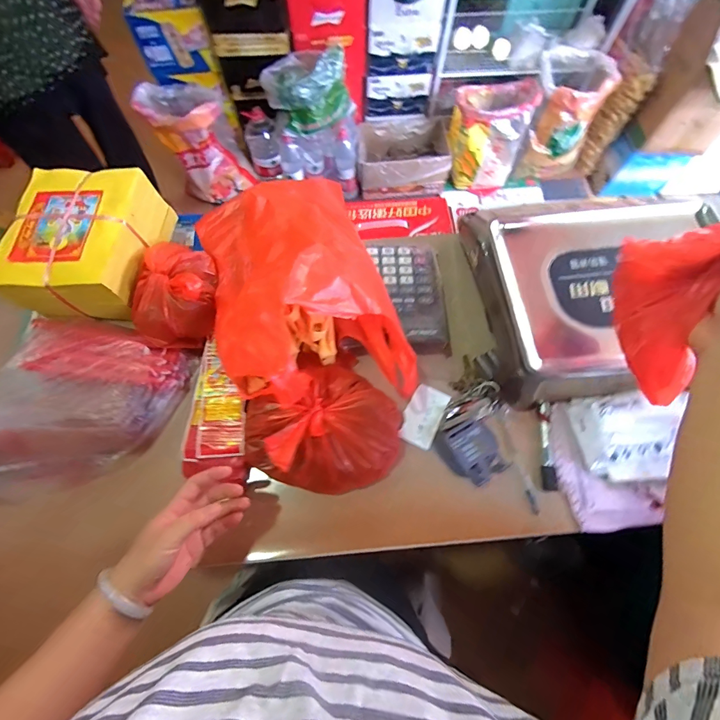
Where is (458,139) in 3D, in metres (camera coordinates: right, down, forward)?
(0.418, -0.931, 1.568)

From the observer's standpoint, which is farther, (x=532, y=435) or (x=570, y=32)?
(x=570, y=32)

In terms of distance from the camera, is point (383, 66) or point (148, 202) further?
point (383, 66)

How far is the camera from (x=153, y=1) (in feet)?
4.086

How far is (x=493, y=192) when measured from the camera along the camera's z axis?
176.1cm

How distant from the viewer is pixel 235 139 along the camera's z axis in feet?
5.413

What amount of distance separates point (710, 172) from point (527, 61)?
1105mm

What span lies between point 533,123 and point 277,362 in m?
1.699

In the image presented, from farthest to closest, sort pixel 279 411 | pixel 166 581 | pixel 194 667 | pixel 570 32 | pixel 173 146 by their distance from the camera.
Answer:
1. pixel 570 32
2. pixel 173 146
3. pixel 279 411
4. pixel 166 581
5. pixel 194 667

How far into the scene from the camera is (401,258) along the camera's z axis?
622 millimetres

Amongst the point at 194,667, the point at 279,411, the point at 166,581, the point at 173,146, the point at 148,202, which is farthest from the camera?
the point at 173,146

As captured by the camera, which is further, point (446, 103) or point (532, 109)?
point (446, 103)

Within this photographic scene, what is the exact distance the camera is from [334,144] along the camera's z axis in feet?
4.840

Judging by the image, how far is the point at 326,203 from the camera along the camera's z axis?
24.46 inches

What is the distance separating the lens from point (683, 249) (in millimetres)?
355

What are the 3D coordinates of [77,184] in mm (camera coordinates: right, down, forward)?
(-438, -271, 574)

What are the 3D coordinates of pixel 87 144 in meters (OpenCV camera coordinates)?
(-0.856, -0.679, 1.167)

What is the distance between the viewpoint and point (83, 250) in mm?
512

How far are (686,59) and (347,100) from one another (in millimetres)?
1199

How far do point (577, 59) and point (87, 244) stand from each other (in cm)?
187.3

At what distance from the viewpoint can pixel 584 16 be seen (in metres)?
1.589

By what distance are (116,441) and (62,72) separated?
1051 millimetres

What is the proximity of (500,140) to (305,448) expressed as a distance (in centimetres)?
159.9
